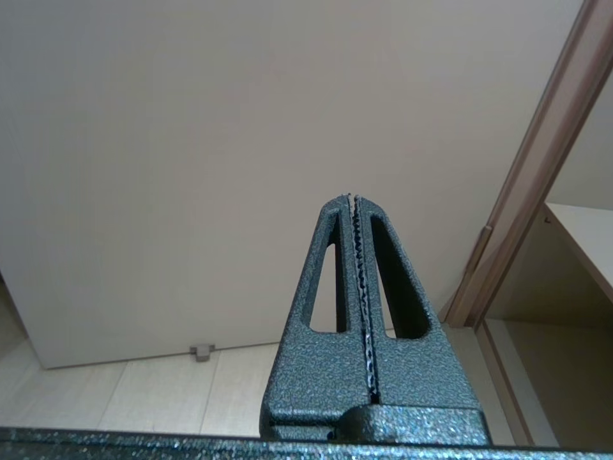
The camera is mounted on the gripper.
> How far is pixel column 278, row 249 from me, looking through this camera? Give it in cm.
76.8cm
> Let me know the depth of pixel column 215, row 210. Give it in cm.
69.0cm
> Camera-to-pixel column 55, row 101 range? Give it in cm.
54.1cm
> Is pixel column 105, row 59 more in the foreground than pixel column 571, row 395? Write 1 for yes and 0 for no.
1
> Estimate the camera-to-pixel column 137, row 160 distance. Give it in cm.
60.9cm
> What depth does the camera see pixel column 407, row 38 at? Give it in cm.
57.3cm
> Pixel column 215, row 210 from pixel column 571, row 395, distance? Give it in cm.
81.5cm
